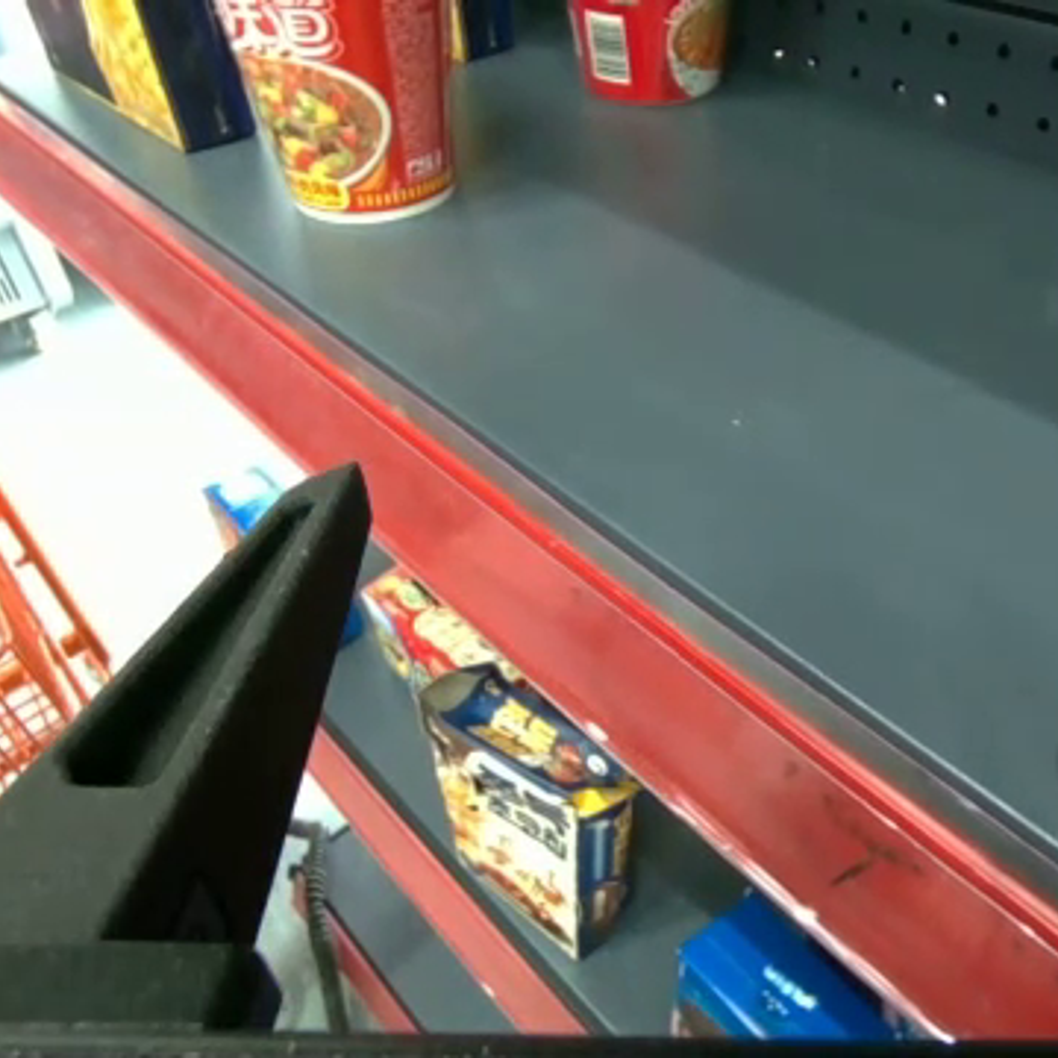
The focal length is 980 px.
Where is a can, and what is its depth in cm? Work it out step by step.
Position in the image: (342, 60)
Edges: (255, 113), (446, 106)
Size in the image = sqrt((446 - 255)**2 + (113 - 106)**2) = 191 px
Actual size ~ 7.0 cm
Depth = focal length * actual size / size in the image = 980 * 7.0 / 191 = 35.9 cm
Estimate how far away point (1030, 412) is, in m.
0.301
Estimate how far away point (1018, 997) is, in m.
0.208
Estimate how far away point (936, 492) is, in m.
0.278
